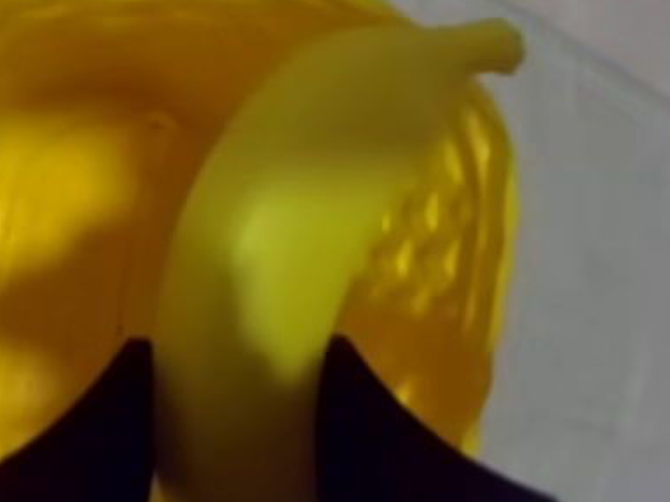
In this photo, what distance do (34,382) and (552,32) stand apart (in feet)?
0.944

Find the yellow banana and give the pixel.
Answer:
[297,237]

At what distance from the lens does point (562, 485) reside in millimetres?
326

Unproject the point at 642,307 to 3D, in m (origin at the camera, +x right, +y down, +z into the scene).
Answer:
(0.171, 0.032, 0.346)

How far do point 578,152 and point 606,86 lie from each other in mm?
46

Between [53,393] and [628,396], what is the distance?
290 millimetres

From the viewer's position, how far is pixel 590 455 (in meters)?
0.333

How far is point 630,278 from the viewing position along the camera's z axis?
0.342m

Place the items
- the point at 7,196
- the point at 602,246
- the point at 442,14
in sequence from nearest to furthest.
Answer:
the point at 7,196, the point at 442,14, the point at 602,246

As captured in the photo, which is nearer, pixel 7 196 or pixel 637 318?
pixel 7 196

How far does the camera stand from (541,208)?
0.317m

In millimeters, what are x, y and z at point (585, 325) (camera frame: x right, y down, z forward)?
(128, 38, 329)

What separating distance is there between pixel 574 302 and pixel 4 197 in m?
0.263

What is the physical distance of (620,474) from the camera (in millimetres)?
343

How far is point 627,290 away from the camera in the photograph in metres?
0.341

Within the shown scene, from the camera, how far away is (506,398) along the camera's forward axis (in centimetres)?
31.0

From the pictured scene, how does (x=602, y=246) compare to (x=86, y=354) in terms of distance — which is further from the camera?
(x=602, y=246)

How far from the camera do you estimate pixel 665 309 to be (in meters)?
0.354
